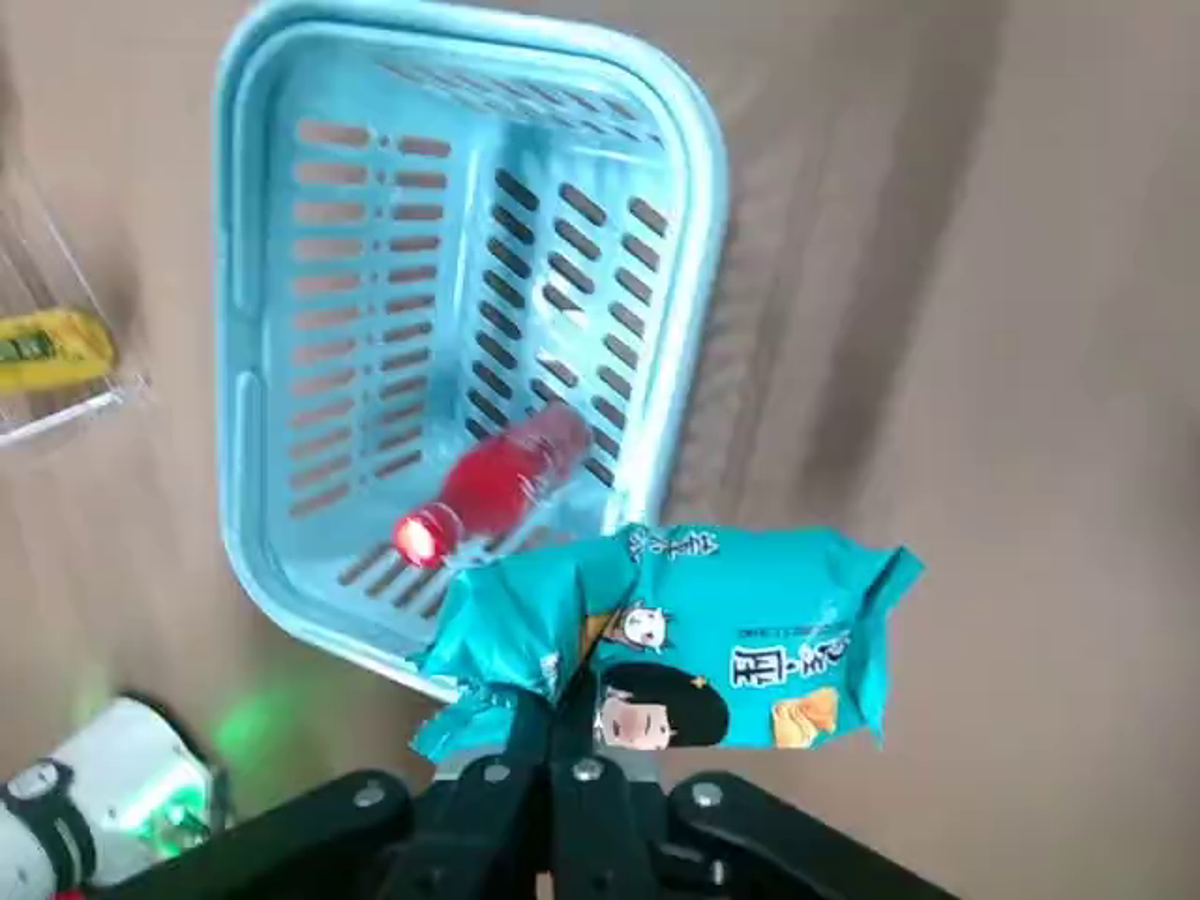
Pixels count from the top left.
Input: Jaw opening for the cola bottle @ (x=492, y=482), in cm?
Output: 5.1cm
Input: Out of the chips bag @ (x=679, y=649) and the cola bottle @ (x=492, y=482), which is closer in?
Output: The chips bag
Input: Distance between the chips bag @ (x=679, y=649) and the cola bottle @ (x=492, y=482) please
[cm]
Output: 25.9cm
